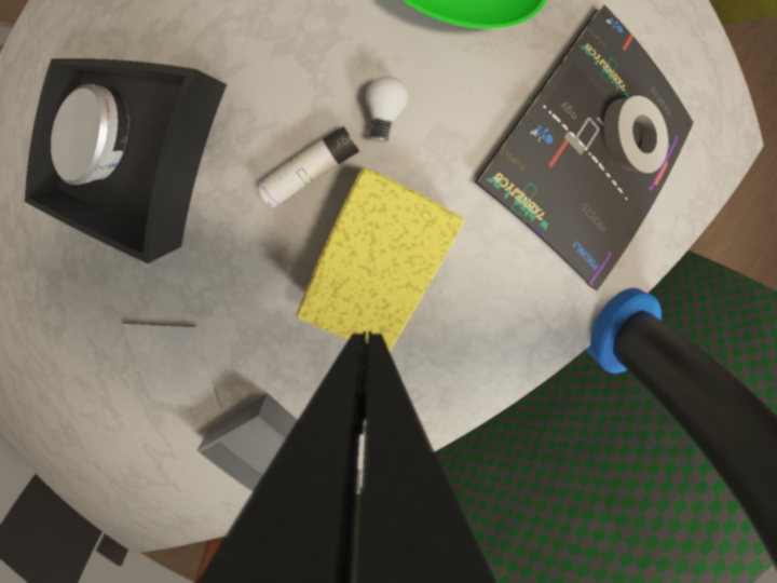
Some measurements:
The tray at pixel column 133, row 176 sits 9.8 in from the gripper's fingertips.
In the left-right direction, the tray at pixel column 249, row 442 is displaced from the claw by 5.6 in to the left.
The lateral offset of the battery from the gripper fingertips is 1.6 in to the left.
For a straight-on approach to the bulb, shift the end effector 0.3 in to the right and 4.1 in up.
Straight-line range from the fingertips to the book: 8.2 in.
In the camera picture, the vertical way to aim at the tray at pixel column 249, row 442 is down.
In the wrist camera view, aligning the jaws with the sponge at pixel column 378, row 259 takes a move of 0.1 in to the right and 0.4 in up.
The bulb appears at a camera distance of 6.7 in.
